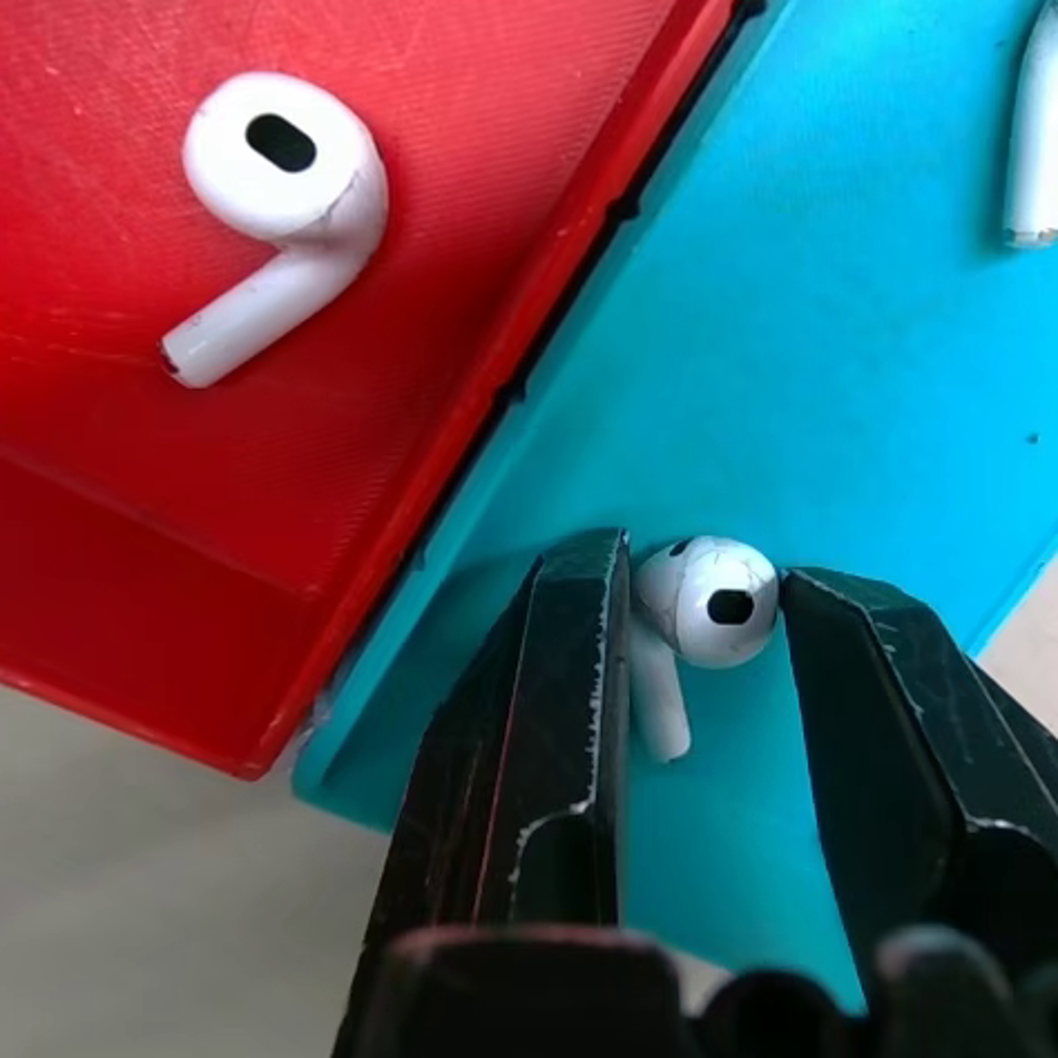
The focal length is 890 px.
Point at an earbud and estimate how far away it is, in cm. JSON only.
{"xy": [282, 161], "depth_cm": 7.6}
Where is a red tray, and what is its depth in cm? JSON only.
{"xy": [168, 556], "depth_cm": 9.2}
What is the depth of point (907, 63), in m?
0.090
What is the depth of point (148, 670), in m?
0.078
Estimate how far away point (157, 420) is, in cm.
9.1
